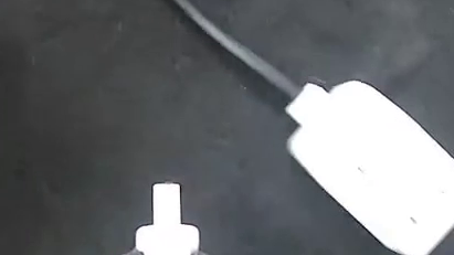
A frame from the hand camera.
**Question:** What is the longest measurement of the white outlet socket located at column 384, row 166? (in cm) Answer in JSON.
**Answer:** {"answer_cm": 6.2}

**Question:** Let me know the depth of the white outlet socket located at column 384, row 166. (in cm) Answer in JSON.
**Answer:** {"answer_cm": 14.9}

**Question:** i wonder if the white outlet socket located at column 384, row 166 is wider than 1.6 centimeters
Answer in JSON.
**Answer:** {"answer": true}

